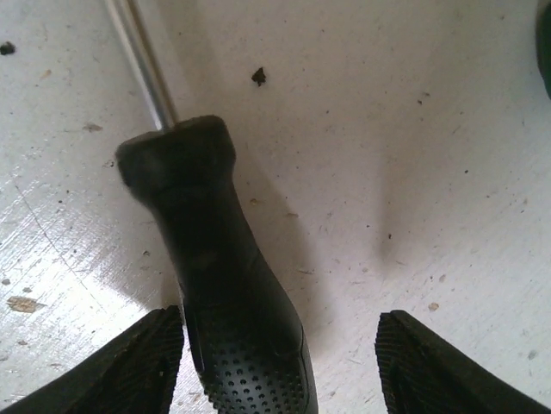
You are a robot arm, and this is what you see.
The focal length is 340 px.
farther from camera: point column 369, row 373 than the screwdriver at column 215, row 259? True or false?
true

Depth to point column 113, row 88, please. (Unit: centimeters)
about 7.6 centimeters

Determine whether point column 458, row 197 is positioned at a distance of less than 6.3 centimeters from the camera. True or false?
false

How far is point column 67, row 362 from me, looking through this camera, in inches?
about 3.9 inches

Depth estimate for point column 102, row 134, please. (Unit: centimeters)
about 7.9 centimeters

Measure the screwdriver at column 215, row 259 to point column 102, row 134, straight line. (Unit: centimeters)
about 4.1 centimeters

